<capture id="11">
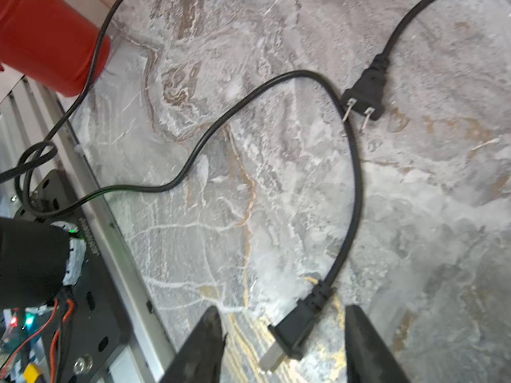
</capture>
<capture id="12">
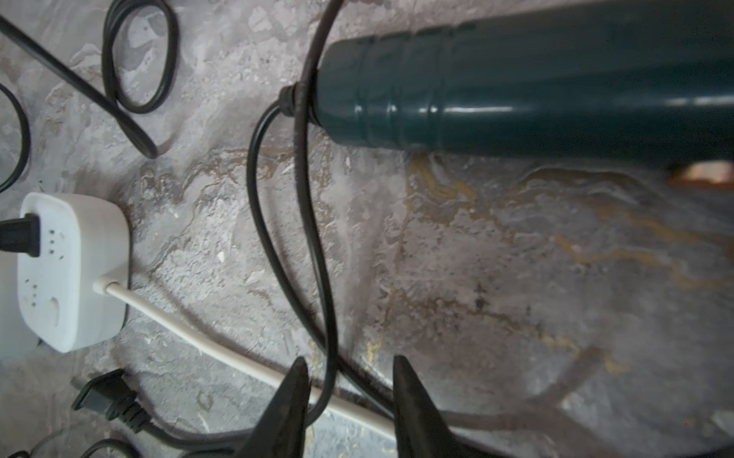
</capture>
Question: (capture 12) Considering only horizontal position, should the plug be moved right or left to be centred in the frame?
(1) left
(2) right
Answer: 2

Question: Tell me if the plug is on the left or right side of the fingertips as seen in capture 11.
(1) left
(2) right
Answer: 2

